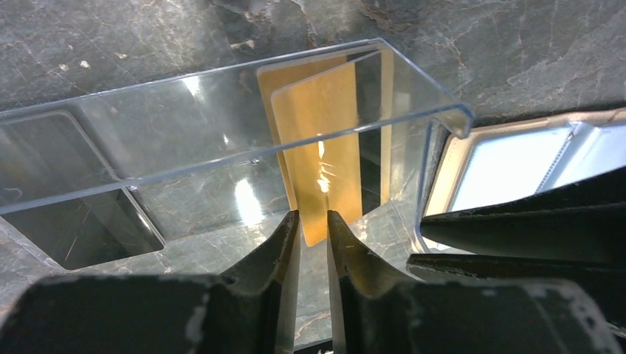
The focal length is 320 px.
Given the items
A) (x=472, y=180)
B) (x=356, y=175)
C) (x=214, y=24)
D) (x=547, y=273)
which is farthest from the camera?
(x=472, y=180)

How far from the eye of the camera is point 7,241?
16.2 centimetres

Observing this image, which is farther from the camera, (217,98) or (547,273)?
(217,98)

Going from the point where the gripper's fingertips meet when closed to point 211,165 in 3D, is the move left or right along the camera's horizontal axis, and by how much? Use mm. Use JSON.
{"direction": "left", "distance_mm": 50}

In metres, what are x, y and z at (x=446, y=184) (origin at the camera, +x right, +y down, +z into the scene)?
(0.077, 0.004, 0.194)

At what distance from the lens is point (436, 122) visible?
16.7 centimetres

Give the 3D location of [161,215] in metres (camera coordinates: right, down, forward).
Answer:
(-0.084, 0.020, 0.171)

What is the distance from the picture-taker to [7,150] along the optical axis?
0.431 feet

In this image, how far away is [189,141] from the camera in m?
0.146

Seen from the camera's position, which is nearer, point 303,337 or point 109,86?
point 109,86

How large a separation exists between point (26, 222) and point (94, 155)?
5.7 cm

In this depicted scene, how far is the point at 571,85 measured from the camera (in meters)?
0.169

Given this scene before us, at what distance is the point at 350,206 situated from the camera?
0.167 metres

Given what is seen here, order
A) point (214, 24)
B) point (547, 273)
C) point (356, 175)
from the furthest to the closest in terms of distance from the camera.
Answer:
1. point (356, 175)
2. point (214, 24)
3. point (547, 273)

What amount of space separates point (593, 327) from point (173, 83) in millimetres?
139

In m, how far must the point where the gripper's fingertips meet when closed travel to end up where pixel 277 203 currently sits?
0.040

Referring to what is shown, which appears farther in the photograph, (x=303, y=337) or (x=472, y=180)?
(x=303, y=337)

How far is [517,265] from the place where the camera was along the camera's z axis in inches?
3.88

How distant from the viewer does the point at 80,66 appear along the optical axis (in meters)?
0.117

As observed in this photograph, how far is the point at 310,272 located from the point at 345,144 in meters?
0.123

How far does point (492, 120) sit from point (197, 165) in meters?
0.157

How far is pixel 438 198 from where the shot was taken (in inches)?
7.93

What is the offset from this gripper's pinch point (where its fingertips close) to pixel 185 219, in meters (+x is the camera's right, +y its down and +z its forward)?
(-0.071, 0.004, 0.026)

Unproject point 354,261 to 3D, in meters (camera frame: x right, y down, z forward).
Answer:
(0.010, 0.023, 0.087)

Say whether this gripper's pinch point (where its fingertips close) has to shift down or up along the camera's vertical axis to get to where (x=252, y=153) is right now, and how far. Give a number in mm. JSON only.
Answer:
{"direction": "up", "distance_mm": 31}

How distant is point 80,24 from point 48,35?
0.46 inches
